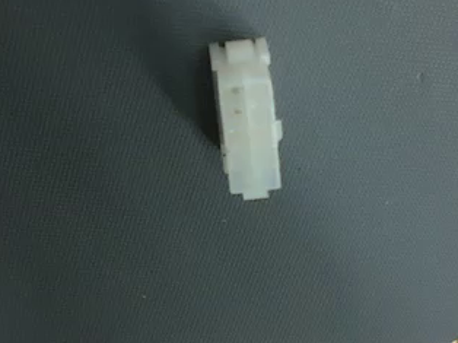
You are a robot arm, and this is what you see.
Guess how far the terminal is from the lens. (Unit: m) about 0.166 m
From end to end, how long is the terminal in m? about 0.030 m
